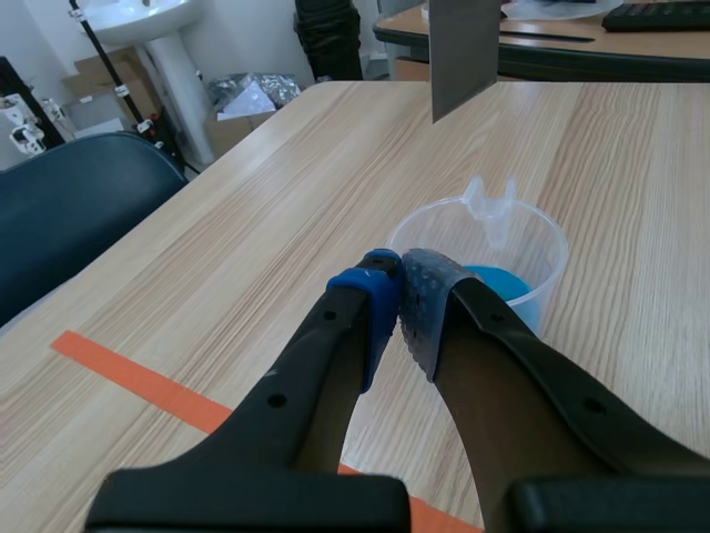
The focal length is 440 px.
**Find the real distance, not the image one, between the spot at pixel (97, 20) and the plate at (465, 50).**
Roughly 2.310 metres.

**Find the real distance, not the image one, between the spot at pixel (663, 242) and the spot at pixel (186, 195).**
Roughly 0.473 metres.

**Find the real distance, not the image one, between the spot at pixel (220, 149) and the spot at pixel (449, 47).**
Roughly 2.211 metres.

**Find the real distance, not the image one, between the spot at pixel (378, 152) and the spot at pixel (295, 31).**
Roughly 2.044 metres.

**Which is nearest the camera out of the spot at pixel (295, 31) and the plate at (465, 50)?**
The plate at (465, 50).

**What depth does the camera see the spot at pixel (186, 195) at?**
Roughly 0.510 metres.

